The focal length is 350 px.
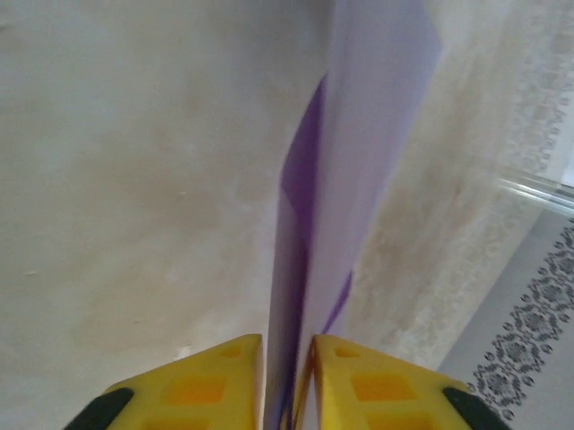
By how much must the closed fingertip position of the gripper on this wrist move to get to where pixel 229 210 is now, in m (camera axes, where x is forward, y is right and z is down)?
(0.001, -0.016, -0.037)

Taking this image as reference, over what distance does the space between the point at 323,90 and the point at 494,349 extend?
614mm

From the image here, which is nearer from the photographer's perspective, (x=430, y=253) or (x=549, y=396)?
(x=430, y=253)

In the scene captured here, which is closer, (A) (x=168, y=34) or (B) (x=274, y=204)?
(A) (x=168, y=34)

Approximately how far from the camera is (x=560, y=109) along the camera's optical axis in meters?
0.341

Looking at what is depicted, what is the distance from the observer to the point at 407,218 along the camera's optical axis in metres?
0.184

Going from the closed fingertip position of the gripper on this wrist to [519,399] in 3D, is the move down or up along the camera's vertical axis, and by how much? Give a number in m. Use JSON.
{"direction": "down", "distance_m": 0.230}

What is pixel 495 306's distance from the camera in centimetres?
59.4

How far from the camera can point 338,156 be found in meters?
0.113

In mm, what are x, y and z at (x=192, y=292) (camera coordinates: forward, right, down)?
(98, -26, 20)

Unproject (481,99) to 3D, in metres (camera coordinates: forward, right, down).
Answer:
(0.187, 0.104, -0.064)

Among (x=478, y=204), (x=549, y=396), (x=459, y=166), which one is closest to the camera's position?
(x=459, y=166)

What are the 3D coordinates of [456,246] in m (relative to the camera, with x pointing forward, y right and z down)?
(0.283, 0.137, 0.023)

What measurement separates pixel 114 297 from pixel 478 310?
64.9 cm

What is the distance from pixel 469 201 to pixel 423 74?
0.151 m

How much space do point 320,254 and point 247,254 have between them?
35 millimetres

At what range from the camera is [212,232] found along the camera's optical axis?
93mm

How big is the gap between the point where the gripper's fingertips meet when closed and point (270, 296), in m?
0.029

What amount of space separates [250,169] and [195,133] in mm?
20

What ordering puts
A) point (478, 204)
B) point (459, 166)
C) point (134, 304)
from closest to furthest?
point (134, 304)
point (459, 166)
point (478, 204)

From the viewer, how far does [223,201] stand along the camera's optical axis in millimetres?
91

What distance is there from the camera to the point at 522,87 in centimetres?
22.7

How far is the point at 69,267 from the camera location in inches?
2.77

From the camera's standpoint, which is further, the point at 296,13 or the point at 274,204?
the point at 274,204

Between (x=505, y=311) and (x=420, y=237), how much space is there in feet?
1.613

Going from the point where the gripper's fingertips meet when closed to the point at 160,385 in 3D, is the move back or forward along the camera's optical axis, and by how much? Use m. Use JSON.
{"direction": "back", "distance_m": 0.027}

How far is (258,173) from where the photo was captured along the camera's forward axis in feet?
0.315
